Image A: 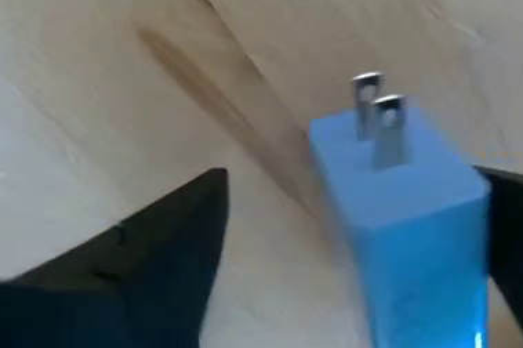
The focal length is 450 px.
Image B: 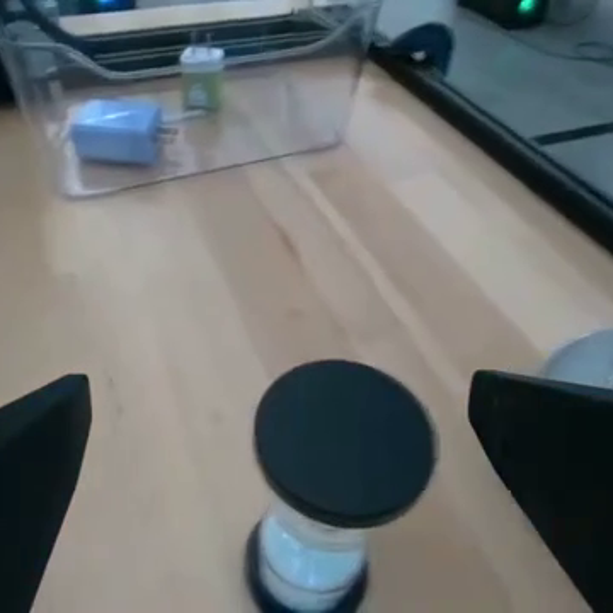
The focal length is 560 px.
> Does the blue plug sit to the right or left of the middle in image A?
right
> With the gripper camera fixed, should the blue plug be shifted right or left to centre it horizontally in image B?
right
